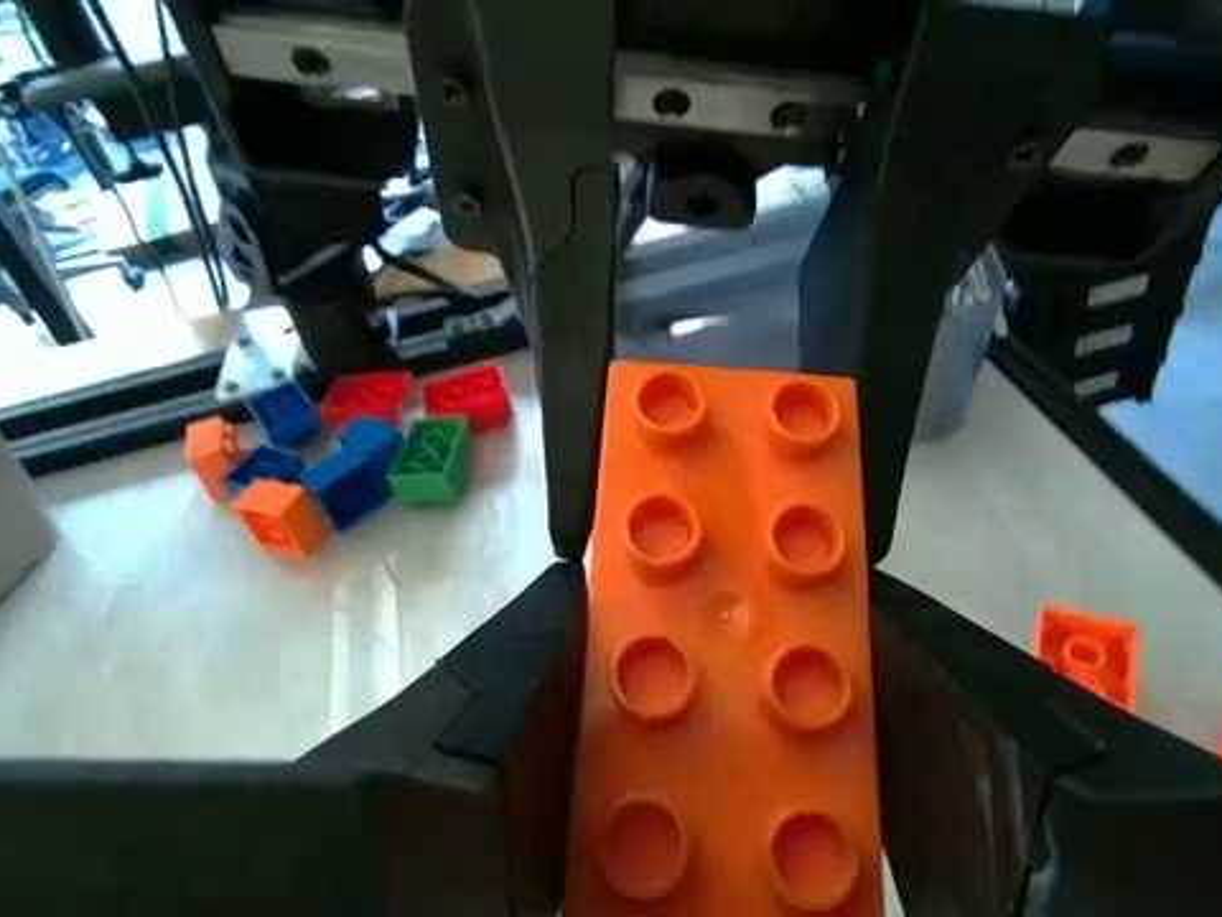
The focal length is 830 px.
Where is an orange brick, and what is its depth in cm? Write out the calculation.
Location: (276, 505)
Edges: (251, 484), (316, 549)
Span in pixels = sqrt((316 - 251)^2 + (549 - 484)^2) = 92 px
Physical span: about 4.7 cm
Depth = focal length * physical span / span in pixels = 830 * 4.7 / 92 = 42.4 cm
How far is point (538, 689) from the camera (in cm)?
7.3
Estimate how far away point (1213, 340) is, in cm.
170.1
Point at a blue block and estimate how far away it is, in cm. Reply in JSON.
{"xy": [286, 411], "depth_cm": 48.4}
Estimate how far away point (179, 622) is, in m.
0.406
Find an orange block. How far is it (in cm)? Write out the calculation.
Location: (726, 734)
Edges: (589, 639), (866, 639)
Span in pixels = 866 - 589 = 277 px
Physical span: about 3.0 cm
Depth = focal length * physical span / span in pixels = 830 * 3.0 / 277 = 9.0 cm
